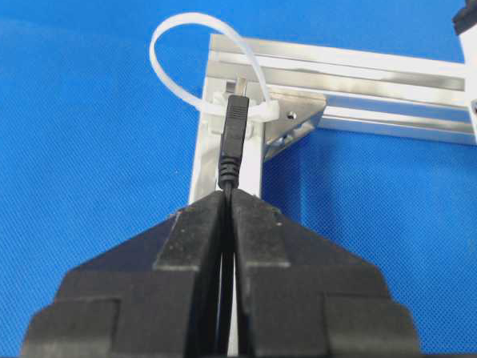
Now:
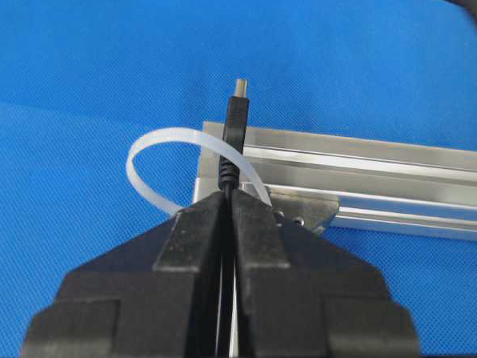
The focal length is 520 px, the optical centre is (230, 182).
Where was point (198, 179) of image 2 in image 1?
[206, 77]
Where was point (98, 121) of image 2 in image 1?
[118, 40]
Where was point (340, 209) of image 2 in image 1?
[327, 109]
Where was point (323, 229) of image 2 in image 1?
[312, 128]
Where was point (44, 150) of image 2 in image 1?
[72, 64]
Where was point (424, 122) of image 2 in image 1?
[405, 46]
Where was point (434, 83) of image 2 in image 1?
[416, 14]
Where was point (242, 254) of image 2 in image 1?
on the gripper
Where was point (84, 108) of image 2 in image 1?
[106, 30]
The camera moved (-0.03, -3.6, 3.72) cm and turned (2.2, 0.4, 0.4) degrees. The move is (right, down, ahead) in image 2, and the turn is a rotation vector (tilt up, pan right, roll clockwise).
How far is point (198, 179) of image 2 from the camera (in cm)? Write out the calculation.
Same point in image 1: (206, 77)
Lens distortion: small
Corrected for the turn = (206, 77) rotated by (-2.2, -0.4, -0.4) degrees = (202, 98)
Disparity in y = 98 - 179 = -81 px
Pixels from centre = 98 - 182 = -84 px
Depth = (focal length · move down - pixels from centre · move ahead) / disparity = (520 · (-3.6) - (-84) · 3.72) / (-81) = (-1872 - (-312.48)) / (-81) = -1559.52 / (-81) = 19.3 cm
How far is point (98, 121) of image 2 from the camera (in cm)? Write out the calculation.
Same point in image 1: (118, 40)
Lens distortion: small
Corrected for the turn = (118, 40) rotated by (-2.2, -0.4, -0.4) degrees = (114, 62)
Disparity in y = 62 - 121 = -59 px
Pixels from centre = 62 - 182 = -120 px
Depth = (focal length · move down - pixels from centre · move ahead) / disparity = (520 · (-3.6) - (-120) · 3.72) / (-59) = (-1872 - (-446.4)) / (-59) = -1425.6 / (-59) = 24.2 cm
